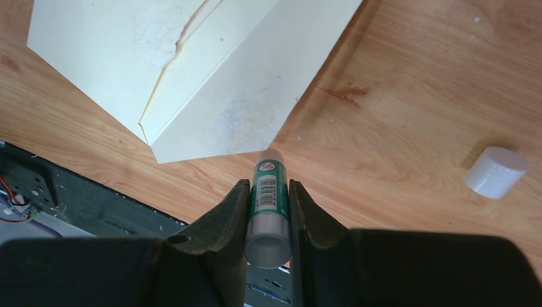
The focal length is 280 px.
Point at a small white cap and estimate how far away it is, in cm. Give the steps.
Position in the image: (499, 167)
Opposite edges: (479, 193), (513, 151)
Apparent size = √((513 - 479)² + (193 - 151)²) = 54 px
Real size ≈ 2.8 cm
Distance from the camera = focal length × real size / apparent size = 280 × 2.8 / 54 = 14.5 cm
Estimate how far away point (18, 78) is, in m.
0.23
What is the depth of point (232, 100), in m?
0.17
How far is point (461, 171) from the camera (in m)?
0.16
